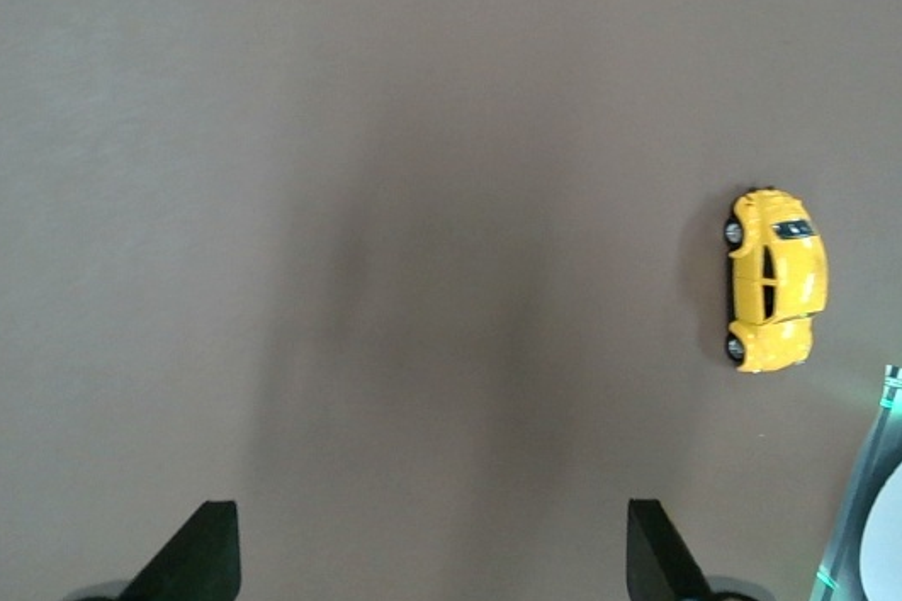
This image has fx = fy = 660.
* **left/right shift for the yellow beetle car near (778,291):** 0.17 m to the right
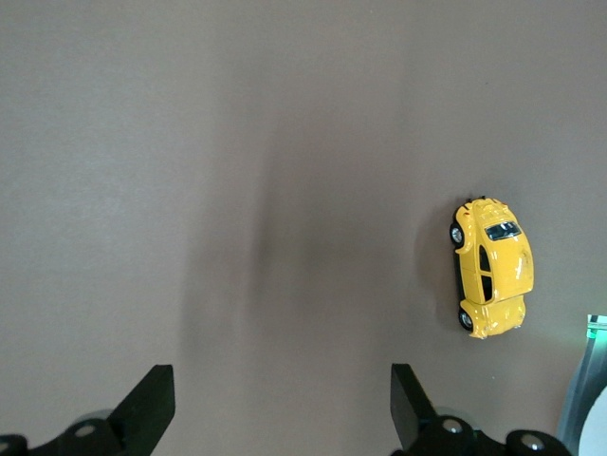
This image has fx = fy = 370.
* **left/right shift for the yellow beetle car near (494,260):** 0.14 m to the right
